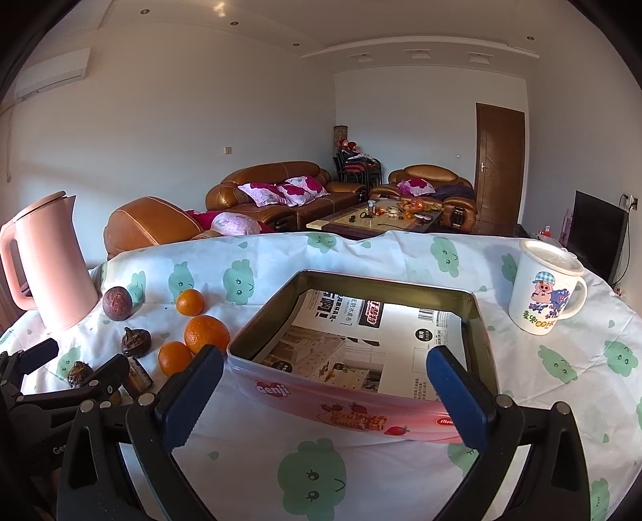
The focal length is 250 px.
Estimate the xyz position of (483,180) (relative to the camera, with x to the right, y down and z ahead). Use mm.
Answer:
(2696, -1619, 3312)

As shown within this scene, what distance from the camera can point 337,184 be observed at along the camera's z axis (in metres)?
3.523

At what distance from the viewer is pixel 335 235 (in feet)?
1.176

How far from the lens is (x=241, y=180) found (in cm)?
249.0

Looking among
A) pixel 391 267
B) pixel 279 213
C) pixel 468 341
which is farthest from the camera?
pixel 279 213

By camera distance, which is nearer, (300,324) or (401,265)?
(300,324)

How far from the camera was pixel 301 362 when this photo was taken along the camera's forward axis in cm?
21.8

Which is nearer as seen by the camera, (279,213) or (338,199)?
(279,213)

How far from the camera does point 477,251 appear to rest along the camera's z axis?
0.317 metres

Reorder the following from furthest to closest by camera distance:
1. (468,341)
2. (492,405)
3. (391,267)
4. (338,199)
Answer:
1. (338,199)
2. (391,267)
3. (468,341)
4. (492,405)

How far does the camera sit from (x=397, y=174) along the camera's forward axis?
3.648m

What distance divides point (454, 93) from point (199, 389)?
4.750 m

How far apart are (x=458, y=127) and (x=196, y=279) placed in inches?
176.43

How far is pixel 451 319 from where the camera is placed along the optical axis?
0.250 meters

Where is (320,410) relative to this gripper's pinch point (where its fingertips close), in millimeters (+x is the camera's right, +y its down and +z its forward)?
(-4, 57, 25)

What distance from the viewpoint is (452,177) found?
127.87 inches

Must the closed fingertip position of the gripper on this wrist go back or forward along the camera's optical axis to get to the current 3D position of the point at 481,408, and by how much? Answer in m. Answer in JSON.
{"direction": "back", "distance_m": 0.073}

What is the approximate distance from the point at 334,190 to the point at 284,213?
1478 mm

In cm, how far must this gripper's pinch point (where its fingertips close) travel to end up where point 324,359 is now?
10.2

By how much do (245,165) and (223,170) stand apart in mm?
345

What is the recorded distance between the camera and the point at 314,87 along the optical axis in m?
3.350

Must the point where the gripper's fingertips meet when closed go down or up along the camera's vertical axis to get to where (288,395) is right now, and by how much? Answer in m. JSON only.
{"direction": "down", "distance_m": 0.048}

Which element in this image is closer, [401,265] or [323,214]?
[401,265]

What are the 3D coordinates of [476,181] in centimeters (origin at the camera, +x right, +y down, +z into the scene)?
(259.4, -160.9, 337.7)

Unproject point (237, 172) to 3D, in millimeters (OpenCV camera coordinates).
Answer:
(-1000, -1205, 2556)

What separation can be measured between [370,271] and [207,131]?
279.2 cm

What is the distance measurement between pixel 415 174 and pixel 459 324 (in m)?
3.889
